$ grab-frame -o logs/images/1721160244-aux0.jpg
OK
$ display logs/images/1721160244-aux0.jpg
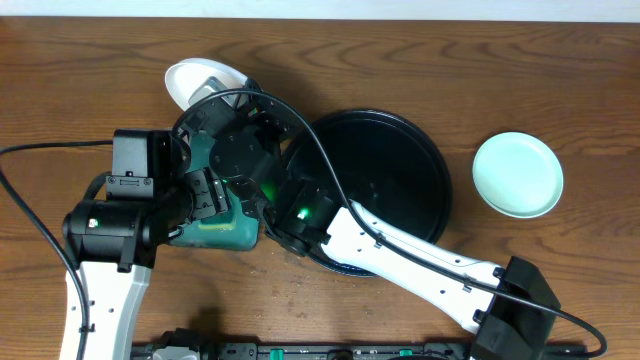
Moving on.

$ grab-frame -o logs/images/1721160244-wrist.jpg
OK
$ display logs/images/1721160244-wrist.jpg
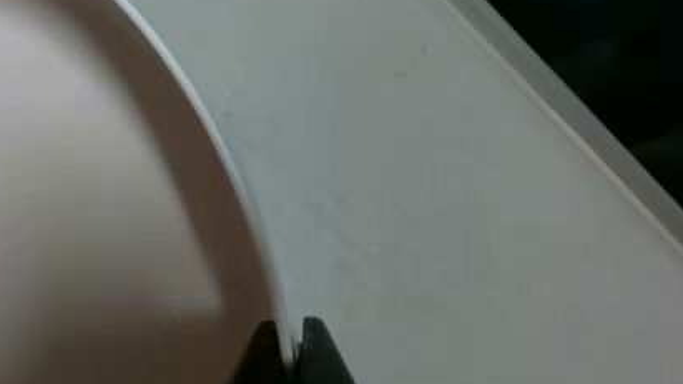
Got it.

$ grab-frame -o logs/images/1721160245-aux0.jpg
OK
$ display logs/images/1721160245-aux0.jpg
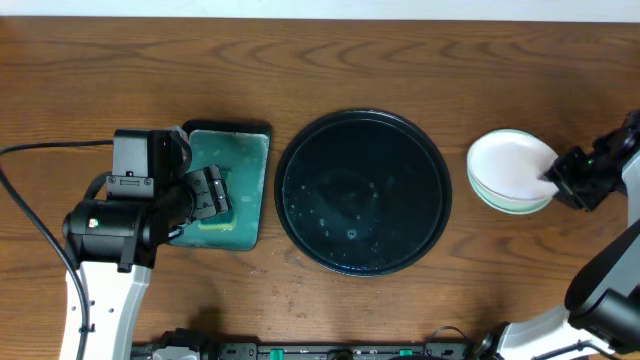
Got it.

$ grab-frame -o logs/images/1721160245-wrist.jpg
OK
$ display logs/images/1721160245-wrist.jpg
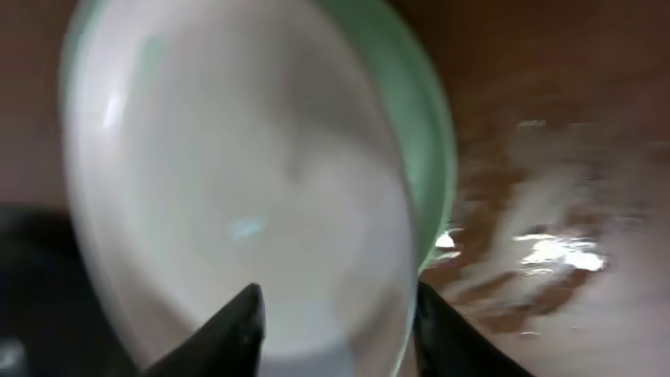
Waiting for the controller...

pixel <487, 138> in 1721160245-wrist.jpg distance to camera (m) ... 0.15
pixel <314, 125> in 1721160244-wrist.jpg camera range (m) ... 0.50
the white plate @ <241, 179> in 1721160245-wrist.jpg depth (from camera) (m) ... 0.19
